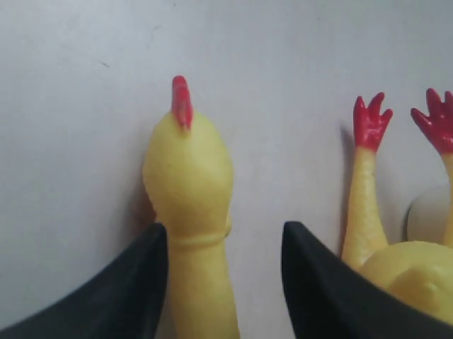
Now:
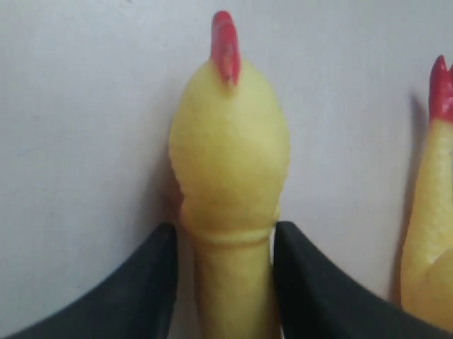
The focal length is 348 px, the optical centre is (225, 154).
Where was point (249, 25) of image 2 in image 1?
[204, 77]
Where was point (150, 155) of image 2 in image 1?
[126, 184]
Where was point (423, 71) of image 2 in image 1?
[350, 108]
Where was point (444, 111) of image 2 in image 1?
[365, 140]
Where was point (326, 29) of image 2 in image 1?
[267, 78]
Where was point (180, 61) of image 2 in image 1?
[149, 108]
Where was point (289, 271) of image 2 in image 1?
on the gripper
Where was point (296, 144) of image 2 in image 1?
[247, 171]
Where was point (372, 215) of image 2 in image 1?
[314, 228]
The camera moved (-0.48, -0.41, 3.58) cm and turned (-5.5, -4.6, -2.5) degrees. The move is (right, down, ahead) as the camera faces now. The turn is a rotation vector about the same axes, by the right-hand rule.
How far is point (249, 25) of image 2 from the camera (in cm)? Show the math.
Match in image 1: (204, 77)
Lens distortion: small
Corrected for the turn = (204, 77) rotated by (5.5, 4.6, 2.5) degrees = (236, 41)
Disparity in y = 41 − 25 = 16 px
Pixels from centre = 41 − 154 = -113 px
Depth = (focal length × move down − pixels from centre × move ahead) / disparity = (348 × (-0.41) − (-113) × 3.58) / 16 = (-142.68 − (-404.54)) / 16 = 261.86 / 16 = 16.4 cm
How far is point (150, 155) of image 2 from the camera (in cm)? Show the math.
Match in image 1: (126, 184)
Lens distortion: small
Corrected for the turn = (126, 184) rotated by (5.5, 4.6, 2.5) degrees = (155, 147)
Disparity in y = 147 − 155 = -8 px, too small to triangulate
Depth by eye ≈ 13.4 cm
